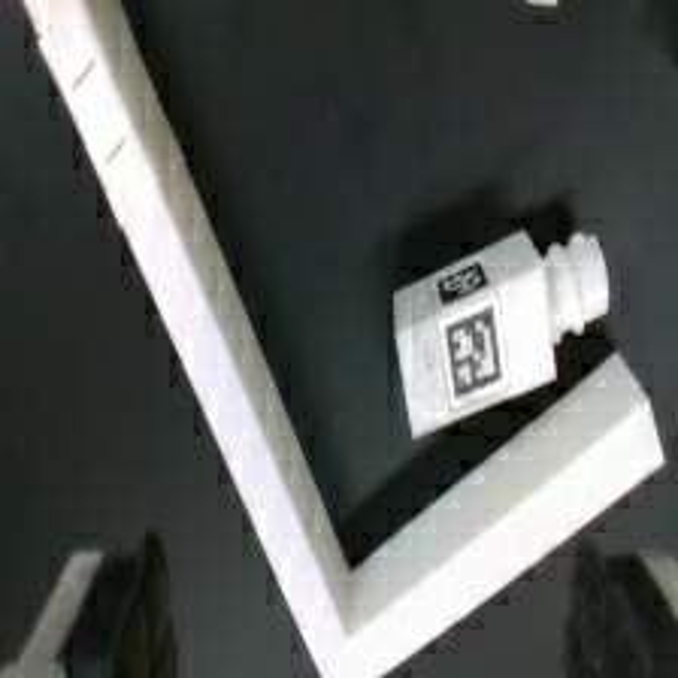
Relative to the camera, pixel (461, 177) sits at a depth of 22 centimeters.
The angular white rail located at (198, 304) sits 21 centimeters from the camera.
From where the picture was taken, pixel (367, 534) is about 26 centimeters away.
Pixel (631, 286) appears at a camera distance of 22 centimeters.
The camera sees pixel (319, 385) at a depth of 25 centimeters.
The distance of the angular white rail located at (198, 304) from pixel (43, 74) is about 10 centimeters.
